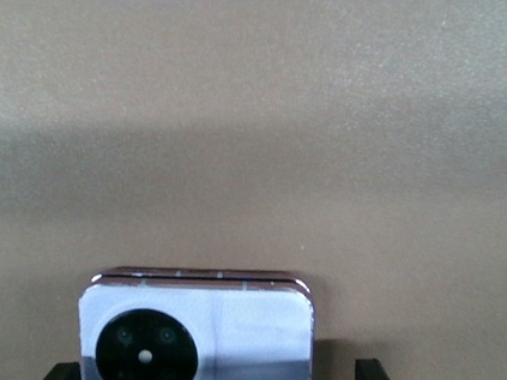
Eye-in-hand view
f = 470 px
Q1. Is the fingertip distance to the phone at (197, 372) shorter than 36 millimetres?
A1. yep

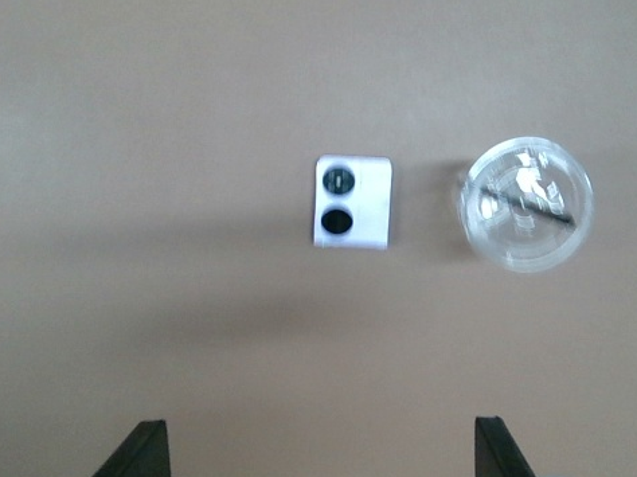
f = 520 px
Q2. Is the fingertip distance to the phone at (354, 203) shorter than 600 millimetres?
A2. yep

